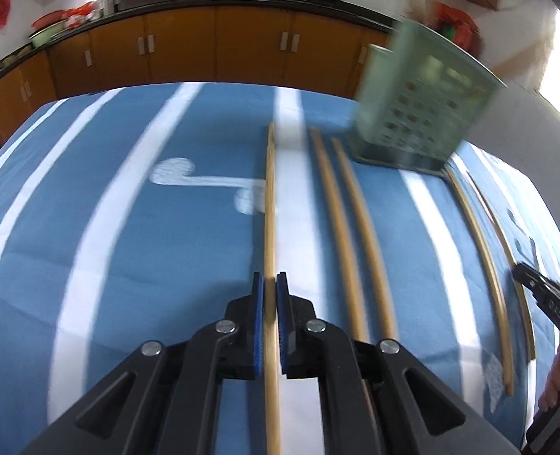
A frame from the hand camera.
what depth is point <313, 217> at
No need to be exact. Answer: 17 cm
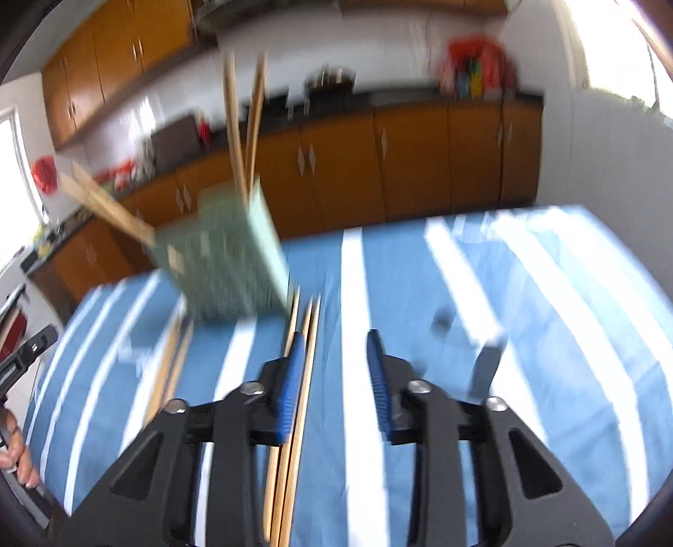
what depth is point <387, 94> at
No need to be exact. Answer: 148 cm
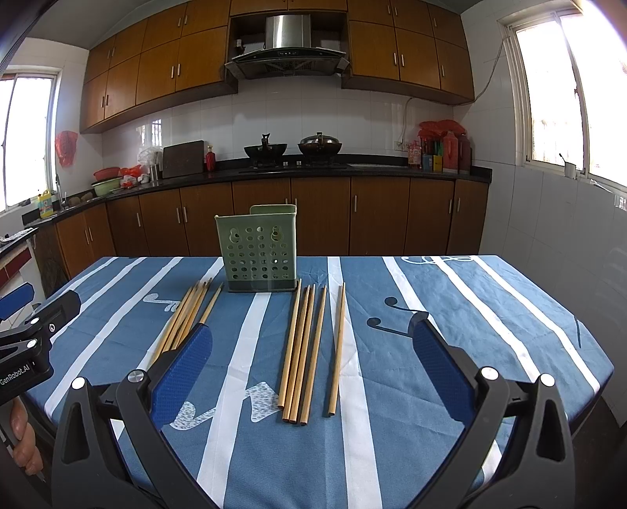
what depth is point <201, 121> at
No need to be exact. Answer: 174 cm
